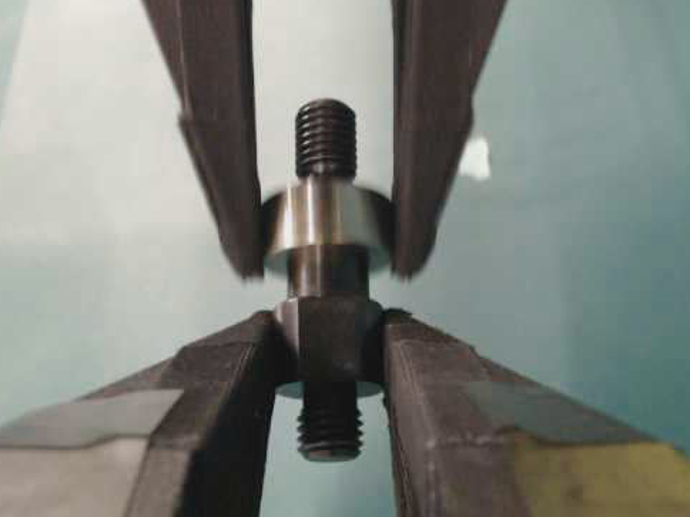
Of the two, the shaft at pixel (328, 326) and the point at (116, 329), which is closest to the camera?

the shaft at pixel (328, 326)

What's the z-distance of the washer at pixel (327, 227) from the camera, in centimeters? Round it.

about 16cm

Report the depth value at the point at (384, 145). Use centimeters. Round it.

about 28cm

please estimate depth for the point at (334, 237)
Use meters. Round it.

about 0.16m

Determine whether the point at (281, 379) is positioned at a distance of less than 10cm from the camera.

no

